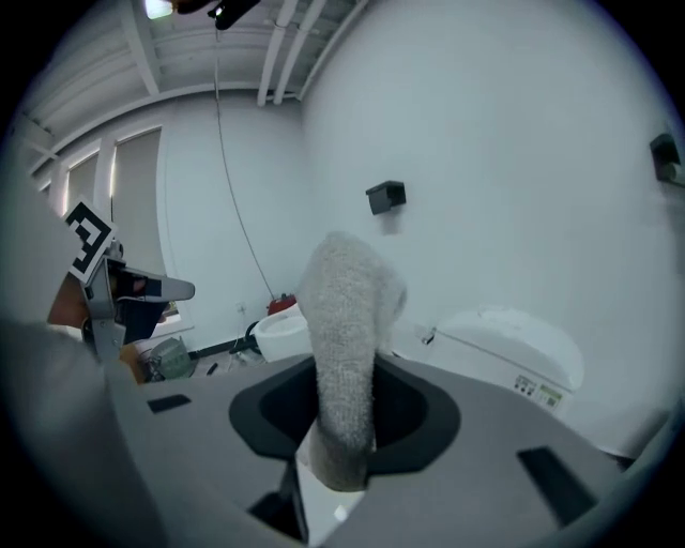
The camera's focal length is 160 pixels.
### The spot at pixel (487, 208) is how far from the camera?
0.423 m.

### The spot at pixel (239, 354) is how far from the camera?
1.271 m.

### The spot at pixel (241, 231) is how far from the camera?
1.337 m.

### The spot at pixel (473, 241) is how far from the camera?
0.498 m.

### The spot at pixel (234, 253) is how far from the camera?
1.336 m.

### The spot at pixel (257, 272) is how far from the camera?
1.454 m.

